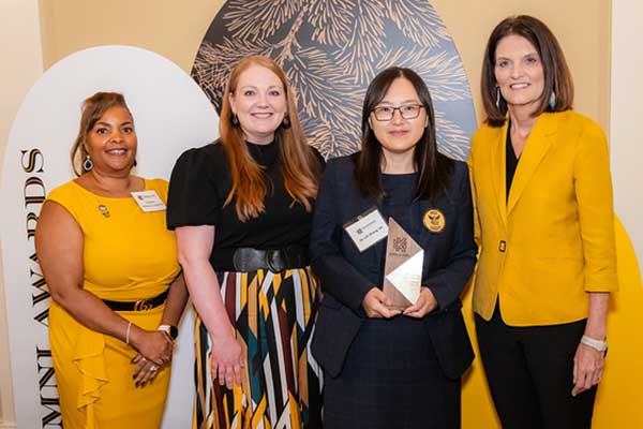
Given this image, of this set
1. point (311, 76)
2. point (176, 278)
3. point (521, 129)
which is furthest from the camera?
point (311, 76)

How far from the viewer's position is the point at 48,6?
3146 millimetres

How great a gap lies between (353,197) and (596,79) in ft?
4.49

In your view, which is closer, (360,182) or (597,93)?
(360,182)

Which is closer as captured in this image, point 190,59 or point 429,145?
point 429,145

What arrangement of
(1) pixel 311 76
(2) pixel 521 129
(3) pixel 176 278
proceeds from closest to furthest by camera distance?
(2) pixel 521 129, (3) pixel 176 278, (1) pixel 311 76

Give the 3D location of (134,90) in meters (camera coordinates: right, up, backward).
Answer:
(-0.79, 0.52, -2.62)

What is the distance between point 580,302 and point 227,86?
138 cm

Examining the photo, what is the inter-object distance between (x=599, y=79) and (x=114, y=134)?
203 centimetres

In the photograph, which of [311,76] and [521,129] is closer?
[521,129]

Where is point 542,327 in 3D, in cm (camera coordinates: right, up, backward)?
(69, -35, -193)

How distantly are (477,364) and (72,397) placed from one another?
166 centimetres

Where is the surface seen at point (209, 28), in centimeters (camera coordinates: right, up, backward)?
(-54, 90, -301)

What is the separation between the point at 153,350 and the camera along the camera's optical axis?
7.43 feet

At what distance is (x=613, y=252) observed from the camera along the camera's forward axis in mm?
1867

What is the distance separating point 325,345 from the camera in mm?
2037

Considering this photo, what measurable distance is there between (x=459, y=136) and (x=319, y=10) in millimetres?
874

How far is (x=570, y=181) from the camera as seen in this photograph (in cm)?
186

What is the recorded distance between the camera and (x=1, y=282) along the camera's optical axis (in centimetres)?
326

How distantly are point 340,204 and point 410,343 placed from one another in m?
0.50

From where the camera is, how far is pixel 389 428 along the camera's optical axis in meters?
2.01

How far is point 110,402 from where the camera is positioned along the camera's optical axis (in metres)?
2.25

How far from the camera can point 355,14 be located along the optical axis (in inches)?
112
